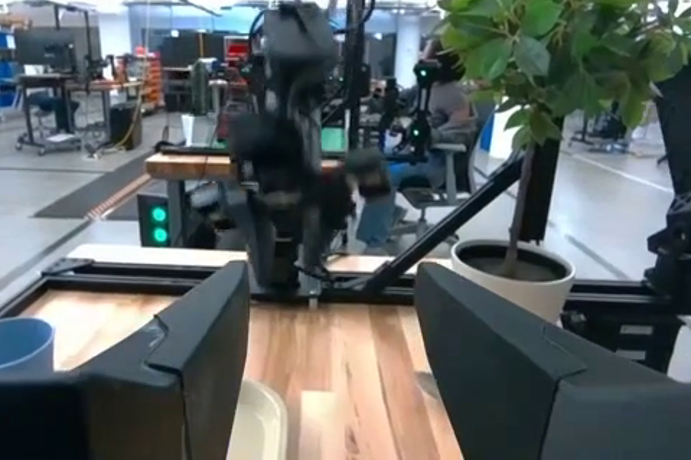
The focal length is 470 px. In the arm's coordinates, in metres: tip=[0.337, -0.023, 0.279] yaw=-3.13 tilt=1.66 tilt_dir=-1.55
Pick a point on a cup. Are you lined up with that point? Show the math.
Cup: at (0, 345)
Spot straight below the gripper: below the image
Offset right in the image ≈ -0.288 m
Offset up in the image ≈ 0.278 m
Image right, in the arm's axes = (cos(yaw), sin(yaw)) = (cos(-3.13), sin(-3.13)) = (-1.000, -0.012)
Image up, in the arm's axes = (-sin(yaw), cos(yaw)) = (0.012, -1.000)
Move = offset right · image right + offset up · image up = -0.288 · (-1.000, -0.012) + 0.278 · (0.012, -1.000) = (0.291, -0.275) m
Target = tip + move = (0.337, -0.023) + (0.291, -0.275) = (0.628, -0.298) m
Length of the move = √(0.291² + (-0.275)²) = 0.400 m
Lined up (within 0.02 m)? 0.400 ≥ 0.02, so no
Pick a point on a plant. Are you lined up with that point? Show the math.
Plant: at (559, 42)
Spot straight below the gripper: below the image
Offset right in the image ≈ 0.221 m
Offset up in the image ≈ 0.347 m
Image right, in the arm's axes = (cos(yaw), sin(yaw)) = (cos(-3.13), sin(-3.13)) = (-1.000, -0.012)
Image up, in the arm's axes = (-sin(yaw), cos(yaw)) = (0.012, -1.000)
Move = offset right · image right + offset up · image up = 0.221 · (-1.000, -0.012) + 0.347 · (0.012, -1.000) = (-0.217, -0.350) m
Target = tip + move = (0.337, -0.023) + (-0.217, -0.350) = (0.120, -0.373) m
Length of the move = √((-0.217)² + (-0.350)²) = 0.412 m
Lined up (within 0.02 m)? 0.412 ≥ 0.02, so no
